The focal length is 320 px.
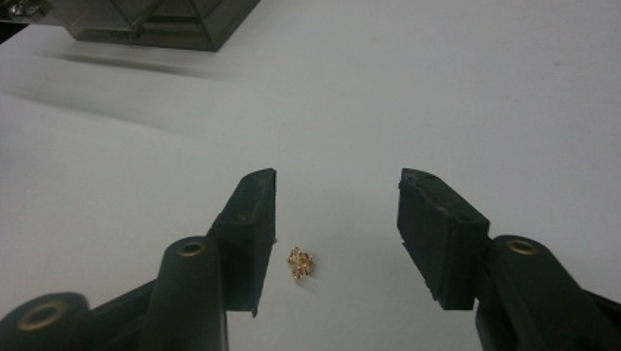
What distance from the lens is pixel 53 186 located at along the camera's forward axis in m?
0.266

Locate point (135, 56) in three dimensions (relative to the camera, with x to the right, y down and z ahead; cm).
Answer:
(-20.2, -13.8, 36.6)

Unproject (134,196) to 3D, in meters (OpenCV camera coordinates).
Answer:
(-0.135, 0.017, 0.243)

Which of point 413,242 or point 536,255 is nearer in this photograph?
point 536,255

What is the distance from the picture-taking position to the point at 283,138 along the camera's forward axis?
25.1cm

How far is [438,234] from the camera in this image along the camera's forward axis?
0.077 m

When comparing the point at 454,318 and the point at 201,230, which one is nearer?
the point at 454,318

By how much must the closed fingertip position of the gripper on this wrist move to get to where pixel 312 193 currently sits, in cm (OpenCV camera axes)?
(-0.7, 0.6, 10.4)

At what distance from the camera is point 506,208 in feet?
0.612

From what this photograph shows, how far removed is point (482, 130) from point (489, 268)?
18.1cm

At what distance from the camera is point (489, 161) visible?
0.206m

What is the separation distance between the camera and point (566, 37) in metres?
0.260

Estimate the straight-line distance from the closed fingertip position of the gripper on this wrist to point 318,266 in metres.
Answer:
0.088

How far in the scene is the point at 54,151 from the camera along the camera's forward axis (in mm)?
292

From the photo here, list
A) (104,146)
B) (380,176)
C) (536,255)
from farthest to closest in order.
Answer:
(104,146) → (380,176) → (536,255)

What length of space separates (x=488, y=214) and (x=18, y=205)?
1.157 feet

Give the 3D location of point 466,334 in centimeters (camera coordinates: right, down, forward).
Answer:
(7.6, 7.8, 15.4)

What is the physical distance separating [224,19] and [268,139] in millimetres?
166

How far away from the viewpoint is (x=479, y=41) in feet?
0.902

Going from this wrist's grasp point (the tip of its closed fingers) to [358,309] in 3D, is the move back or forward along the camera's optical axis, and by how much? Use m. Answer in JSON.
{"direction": "forward", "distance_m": 0.057}

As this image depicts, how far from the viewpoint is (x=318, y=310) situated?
0.172 m

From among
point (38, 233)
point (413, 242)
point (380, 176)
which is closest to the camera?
point (413, 242)

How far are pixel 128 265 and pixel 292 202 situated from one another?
116mm

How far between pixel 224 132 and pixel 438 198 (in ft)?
0.707

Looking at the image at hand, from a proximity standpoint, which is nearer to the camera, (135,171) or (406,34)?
(135,171)

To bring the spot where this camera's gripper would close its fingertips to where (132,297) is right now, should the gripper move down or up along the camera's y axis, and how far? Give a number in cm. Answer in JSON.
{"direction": "down", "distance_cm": 1.7}

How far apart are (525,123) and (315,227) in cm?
16.1
